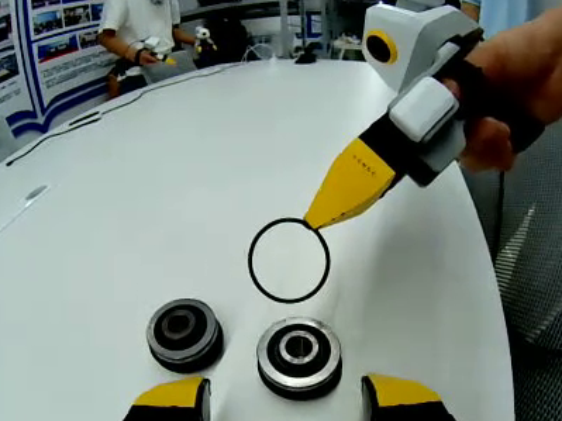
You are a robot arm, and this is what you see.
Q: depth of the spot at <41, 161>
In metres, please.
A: 0.512 metres or so.
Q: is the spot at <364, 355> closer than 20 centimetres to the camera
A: Yes.
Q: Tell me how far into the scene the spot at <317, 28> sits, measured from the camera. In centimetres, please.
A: Depth: 332.7 centimetres.
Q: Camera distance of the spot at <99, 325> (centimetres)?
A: 16.5 centimetres from the camera.
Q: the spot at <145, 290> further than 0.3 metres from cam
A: No.
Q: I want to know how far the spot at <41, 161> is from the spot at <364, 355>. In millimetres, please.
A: Looks like 724 millimetres.
